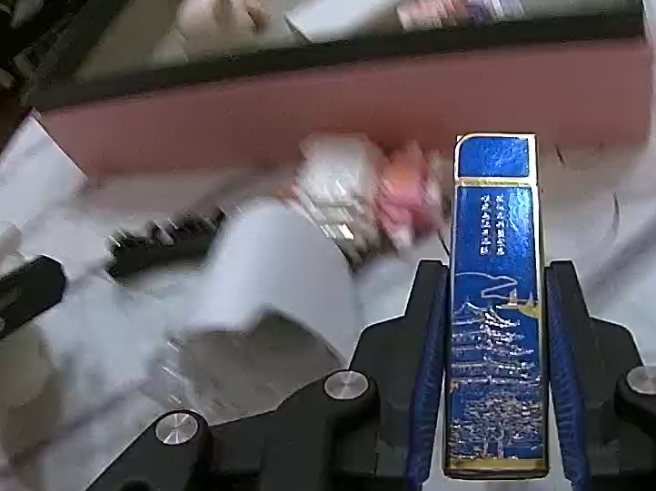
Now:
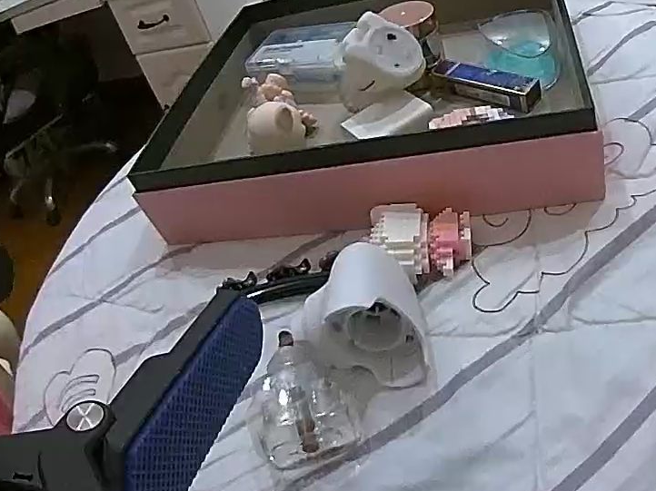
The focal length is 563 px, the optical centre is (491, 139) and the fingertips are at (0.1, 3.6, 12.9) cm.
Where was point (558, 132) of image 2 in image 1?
[578, 38]
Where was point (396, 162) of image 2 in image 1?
[350, 75]
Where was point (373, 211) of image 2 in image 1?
[305, 143]
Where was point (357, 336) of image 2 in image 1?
[254, 346]
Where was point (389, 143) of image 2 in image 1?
[346, 50]
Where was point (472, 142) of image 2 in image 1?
[456, 51]
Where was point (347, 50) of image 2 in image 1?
out of view
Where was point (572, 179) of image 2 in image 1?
[600, 111]
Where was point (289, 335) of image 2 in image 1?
[169, 330]
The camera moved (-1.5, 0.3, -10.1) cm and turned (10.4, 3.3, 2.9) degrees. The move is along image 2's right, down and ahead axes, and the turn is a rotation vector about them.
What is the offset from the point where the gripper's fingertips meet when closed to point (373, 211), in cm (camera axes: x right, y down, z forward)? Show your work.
Match in image 1: (305, 143)
Lens distortion: small
Corrected for the turn = (305, 143) rotated by (-10.4, -3.3, -2.9) degrees = (267, 258)
Parallax in x = 267 − 373 = -106 px
Pixels from centre = 267 − 491 = -224 px
Depth = (focal length × move right − pixels from centre × move ahead) / parallax = (563 × (-1.5) − (-224) × (-10.1)) / (-106) = (-844.5 − 2262.4) / (-106) = -3106.9 / (-106) = 29.3 cm
Right of the camera = (x − centre x) × depth / focal length = (373 − 491) × 29.3 / 563 = -6.1 cm
Down from the camera = (y − centre y) × depth / focal length = (211 − 139) × 29.3 / 563 = 3.7 cm
Offset = (right, down, depth) − fingertips = (-6.1, 3.7, 29.3) − (0.1, 3.6, 12.9) = (-6.2, 0.1, 16.4) cm
Would the fingertips close on that exact spot? no
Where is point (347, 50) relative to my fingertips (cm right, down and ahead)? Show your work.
Match in image 1: out of view, so can't triangulate
Estimated depth ≈ 33.3 cm
Right of the camera ≈ -8.8 cm
Down from the camera ≈ -5.5 cm
Offset = (right, down, depth) − fingertips = (-8.8, -5.5, 33.3) − (0.1, 3.6, 12.9) = (-8.9, -9.1, 20.4) cm
Would the fingertips close on that exact spot? no
